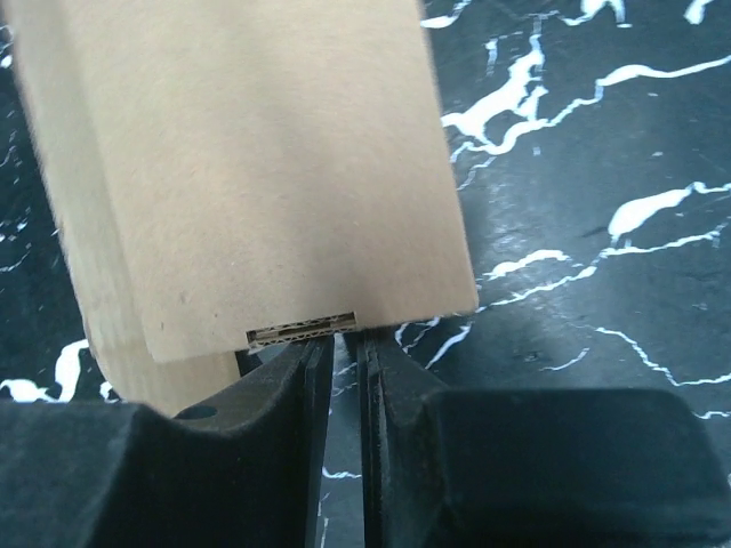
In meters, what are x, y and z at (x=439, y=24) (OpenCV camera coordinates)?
(0.025, -0.086, 0.151)

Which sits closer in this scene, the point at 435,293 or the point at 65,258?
the point at 435,293

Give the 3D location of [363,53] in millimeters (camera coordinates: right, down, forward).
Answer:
(-1, -54, 106)

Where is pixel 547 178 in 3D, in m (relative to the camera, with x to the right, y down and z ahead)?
(0.061, -0.034, 0.151)

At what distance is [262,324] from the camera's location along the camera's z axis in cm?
11.7

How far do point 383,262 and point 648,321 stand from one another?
0.101 meters

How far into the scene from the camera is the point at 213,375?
163 millimetres

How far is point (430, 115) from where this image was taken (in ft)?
0.351

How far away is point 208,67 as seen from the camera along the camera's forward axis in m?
0.111

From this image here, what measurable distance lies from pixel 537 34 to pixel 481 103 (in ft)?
0.090

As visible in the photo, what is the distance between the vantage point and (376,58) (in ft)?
0.348

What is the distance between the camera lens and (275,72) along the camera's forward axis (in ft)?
0.358

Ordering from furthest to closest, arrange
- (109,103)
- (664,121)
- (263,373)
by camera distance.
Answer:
(664,121) > (109,103) > (263,373)

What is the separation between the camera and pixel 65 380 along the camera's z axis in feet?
0.640

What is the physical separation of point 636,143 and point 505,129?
0.042m

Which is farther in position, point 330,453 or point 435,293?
point 330,453

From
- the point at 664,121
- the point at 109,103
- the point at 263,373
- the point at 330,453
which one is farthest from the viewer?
the point at 330,453

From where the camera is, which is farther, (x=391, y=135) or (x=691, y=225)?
(x=691, y=225)

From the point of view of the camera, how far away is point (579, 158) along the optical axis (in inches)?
5.85

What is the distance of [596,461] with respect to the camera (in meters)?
0.031

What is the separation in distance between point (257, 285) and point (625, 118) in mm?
128

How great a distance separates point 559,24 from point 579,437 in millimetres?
154

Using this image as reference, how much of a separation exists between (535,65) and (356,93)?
0.075m
